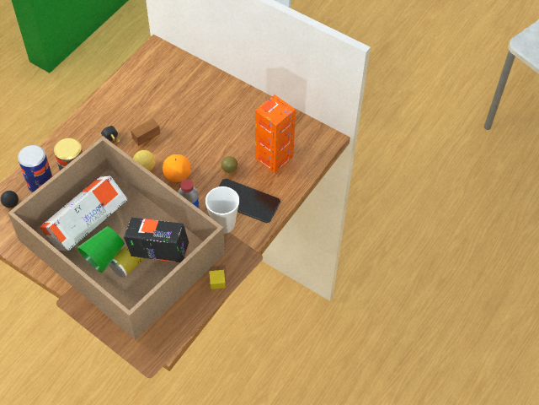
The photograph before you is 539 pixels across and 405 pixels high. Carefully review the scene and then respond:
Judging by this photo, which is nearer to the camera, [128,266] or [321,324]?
[128,266]

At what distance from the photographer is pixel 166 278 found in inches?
80.20

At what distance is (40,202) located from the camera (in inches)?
86.15

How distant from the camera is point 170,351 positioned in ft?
6.79

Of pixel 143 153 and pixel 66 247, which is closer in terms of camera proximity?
pixel 66 247

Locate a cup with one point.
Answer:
(101, 249)

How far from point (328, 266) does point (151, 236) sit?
1.03m

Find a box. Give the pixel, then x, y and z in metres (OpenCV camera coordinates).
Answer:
(157,240), at (-0.252, 0.084, 2.065)

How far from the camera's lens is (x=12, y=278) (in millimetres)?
3193

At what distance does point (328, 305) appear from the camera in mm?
3151

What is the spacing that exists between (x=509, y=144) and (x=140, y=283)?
6.240ft

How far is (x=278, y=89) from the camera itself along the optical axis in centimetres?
245.3

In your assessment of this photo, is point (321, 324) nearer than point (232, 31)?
No

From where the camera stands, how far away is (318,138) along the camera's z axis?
2.41m

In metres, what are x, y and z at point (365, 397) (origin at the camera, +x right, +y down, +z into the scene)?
(0.311, 0.628, 2.968)

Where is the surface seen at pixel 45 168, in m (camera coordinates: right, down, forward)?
(-0.544, -0.083, 2.241)

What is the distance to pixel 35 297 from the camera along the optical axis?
3154 millimetres

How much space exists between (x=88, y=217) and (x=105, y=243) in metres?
0.11

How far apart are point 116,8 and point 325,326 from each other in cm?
169.4
